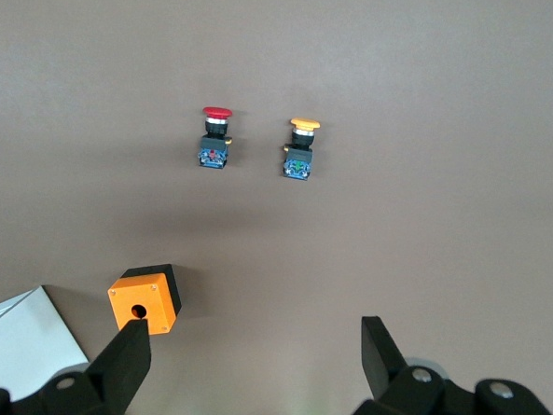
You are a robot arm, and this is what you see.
How far away from the fingertips is the red cap (centimetres)?
34.7 centimeters
